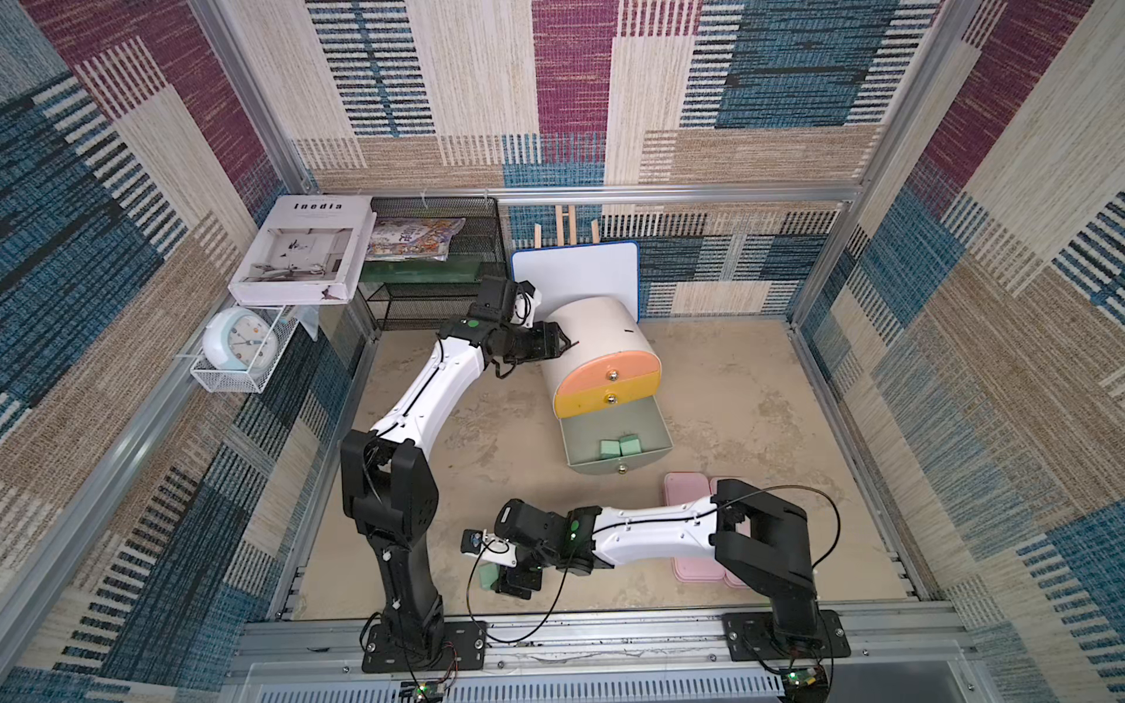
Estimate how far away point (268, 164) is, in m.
0.862
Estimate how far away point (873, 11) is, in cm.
73.1
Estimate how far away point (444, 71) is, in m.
0.782
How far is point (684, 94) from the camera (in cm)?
81.9
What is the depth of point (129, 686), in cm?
57.0
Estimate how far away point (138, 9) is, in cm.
60.0
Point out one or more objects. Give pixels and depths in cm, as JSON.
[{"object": "white magazine book", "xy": [308, 249], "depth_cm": 76.4}, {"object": "white wire basket", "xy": [243, 345], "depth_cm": 66.6}, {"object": "blue framed whiteboard", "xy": [610, 270], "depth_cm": 106.9}, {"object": "white alarm clock", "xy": [235, 338], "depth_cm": 65.8}, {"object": "colourful snack bag", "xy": [418, 238], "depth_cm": 85.5}, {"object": "black wire shelf", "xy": [429, 260], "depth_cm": 82.9}]
